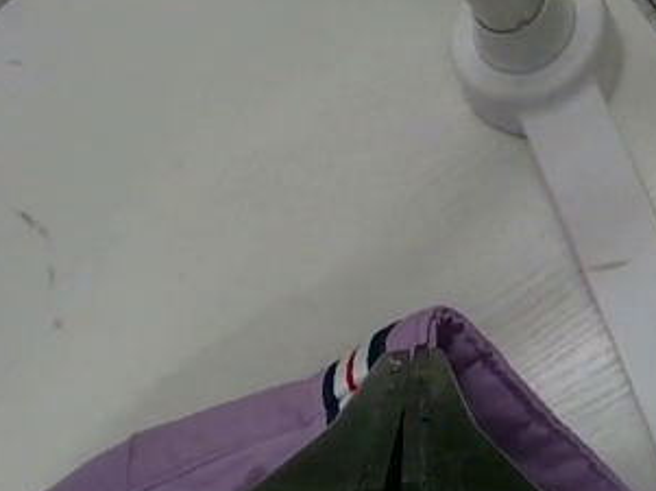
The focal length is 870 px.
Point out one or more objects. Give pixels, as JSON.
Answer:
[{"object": "trousers", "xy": [554, 435]}]

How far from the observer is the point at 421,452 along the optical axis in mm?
97

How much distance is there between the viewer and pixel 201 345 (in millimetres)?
342

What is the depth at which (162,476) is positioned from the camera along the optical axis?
1.040ft

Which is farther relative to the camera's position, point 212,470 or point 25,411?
point 25,411

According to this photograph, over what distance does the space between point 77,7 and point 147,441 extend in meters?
0.215

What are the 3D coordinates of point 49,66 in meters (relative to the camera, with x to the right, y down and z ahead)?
(-0.129, -0.083, 0.424)

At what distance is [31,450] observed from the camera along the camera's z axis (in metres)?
0.364

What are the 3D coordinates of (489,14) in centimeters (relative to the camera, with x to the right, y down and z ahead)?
(5.1, -7.3, 26.8)

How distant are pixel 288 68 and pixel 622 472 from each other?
0.207 meters

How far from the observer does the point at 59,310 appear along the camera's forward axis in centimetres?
37.8

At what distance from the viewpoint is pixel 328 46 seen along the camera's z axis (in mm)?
357

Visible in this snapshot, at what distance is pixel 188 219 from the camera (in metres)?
0.363

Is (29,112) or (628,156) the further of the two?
(29,112)

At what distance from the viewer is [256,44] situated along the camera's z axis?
0.374 m

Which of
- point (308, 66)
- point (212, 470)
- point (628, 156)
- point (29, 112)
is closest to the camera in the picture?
point (628, 156)

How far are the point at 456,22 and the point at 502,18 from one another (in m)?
0.038

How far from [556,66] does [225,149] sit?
0.146m
